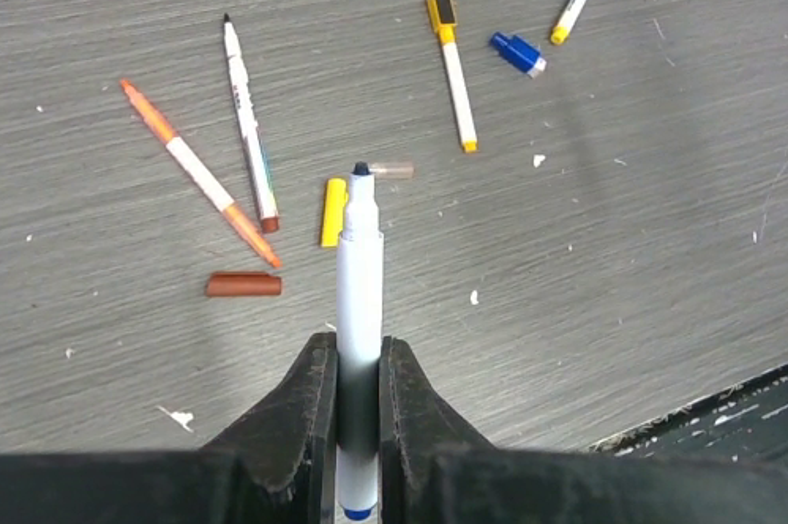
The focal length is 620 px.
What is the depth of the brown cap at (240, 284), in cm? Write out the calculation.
Real size ~ 4.2 cm
Endpoints: (206, 284), (281, 284)
Size in the image = 281 - 206 = 75 px
Distance from the camera = focal length * real size / size in the image = 620 * 4.2 / 75 = 34.7 cm
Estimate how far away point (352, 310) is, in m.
0.123
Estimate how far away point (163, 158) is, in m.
0.353
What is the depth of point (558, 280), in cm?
41.0
